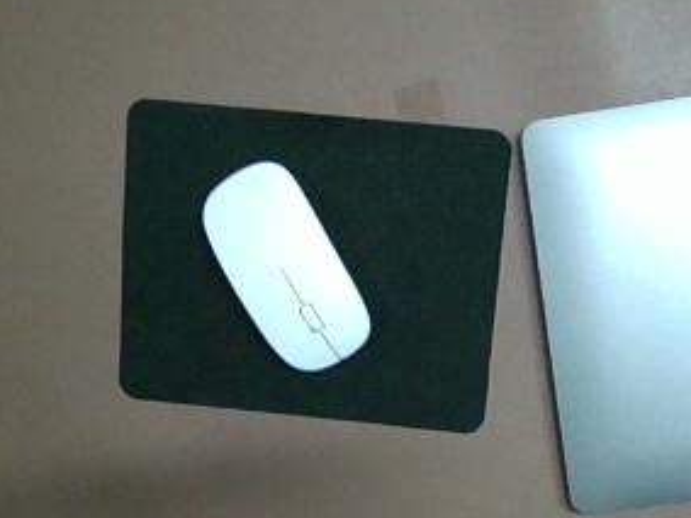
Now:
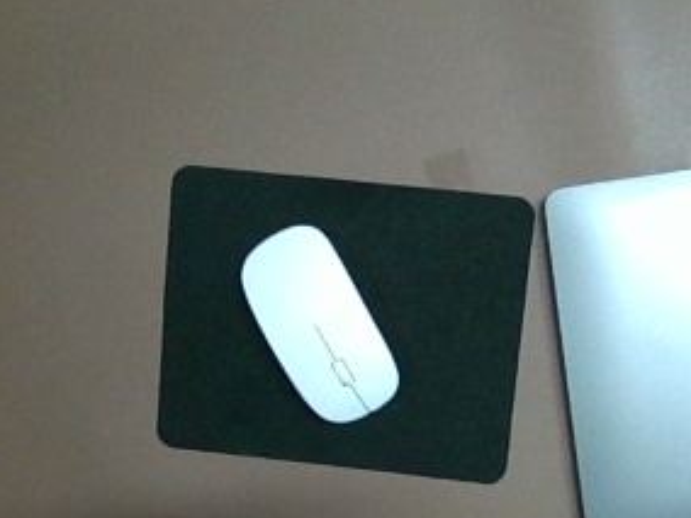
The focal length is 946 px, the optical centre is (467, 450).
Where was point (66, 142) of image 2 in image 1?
[13, 74]
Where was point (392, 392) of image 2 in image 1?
[364, 338]
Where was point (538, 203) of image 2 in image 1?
[515, 136]
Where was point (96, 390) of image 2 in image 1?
[54, 339]
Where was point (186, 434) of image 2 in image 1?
[149, 384]
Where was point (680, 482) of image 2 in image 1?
[664, 430]
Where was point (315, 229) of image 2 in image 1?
[279, 166]
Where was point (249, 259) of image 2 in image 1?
[210, 198]
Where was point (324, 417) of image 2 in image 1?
[294, 365]
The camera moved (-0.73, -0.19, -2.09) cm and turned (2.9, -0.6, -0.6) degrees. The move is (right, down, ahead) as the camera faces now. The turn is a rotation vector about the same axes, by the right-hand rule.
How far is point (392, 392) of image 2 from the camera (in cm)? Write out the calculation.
In image 1: (364, 338)
Lens distortion: small
Corrected for the turn = (364, 338) rotated by (-2.9, 0.6, 0.6) degrees = (375, 385)
Parallax in x = 375 - 392 = -17 px
Pixels from centre = 375 - 467 = -92 px
Depth = (focal length * move right - pixels from centre * move ahead) / parallax = (946 * (-0.73) - (-92) * (-2.09)) / (-17) = (-690.58 - 192.28) / (-17) = -882.86 / (-17) = 51.9 cm
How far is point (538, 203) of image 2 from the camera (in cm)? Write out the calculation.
In image 1: (515, 136)
Lens distortion: small
Corrected for the turn = (515, 136) rotated by (-2.9, 0.6, 0.6) degrees = (527, 189)
Parallax in y = 189 - 203 = -14 px
Pixels from centre = 189 - 450 = -261 px
Depth = (focal length * move down - pixels from centre * move ahead) / parallax = (946 * (-0.19) - (-261) * (-2.09)) / (-14) = (-179.74 - 545.49) / (-14) = -725.23 / (-14) = 51.8 cm
